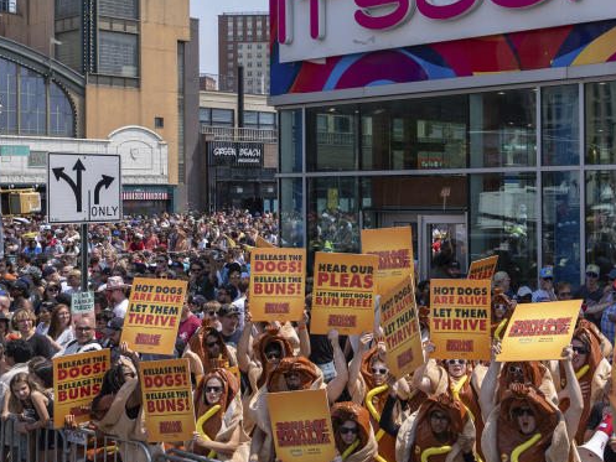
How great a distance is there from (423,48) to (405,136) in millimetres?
1552

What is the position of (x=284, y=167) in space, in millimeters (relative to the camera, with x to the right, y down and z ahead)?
(-440, -1212, 18627)

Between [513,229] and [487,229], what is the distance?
1.86 ft

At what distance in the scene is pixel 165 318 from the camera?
909 centimetres

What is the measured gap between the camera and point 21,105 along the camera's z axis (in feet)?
175

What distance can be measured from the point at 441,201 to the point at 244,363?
7759 millimetres

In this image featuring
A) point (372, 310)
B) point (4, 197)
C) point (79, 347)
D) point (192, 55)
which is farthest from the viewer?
point (192, 55)

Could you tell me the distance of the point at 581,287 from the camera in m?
13.5

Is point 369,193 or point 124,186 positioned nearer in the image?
point 369,193

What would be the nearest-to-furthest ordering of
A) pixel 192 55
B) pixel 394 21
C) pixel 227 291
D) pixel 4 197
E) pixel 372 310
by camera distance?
pixel 372 310 < pixel 227 291 < pixel 394 21 < pixel 4 197 < pixel 192 55

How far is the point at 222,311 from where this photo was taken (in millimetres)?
10584

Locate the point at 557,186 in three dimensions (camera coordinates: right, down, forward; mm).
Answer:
(3738, -664, 14231)

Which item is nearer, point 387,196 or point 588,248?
point 588,248

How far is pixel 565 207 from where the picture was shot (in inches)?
556

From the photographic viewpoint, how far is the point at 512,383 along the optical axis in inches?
237

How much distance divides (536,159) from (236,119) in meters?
55.3

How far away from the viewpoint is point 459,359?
7.41m

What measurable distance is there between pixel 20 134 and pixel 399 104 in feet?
133

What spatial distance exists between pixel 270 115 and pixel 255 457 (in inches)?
2632

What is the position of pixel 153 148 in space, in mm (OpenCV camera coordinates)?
(-8939, -4866, 57583)

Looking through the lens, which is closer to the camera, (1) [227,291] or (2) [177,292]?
(2) [177,292]

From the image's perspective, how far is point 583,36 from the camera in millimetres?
13667

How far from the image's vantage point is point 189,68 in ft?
205
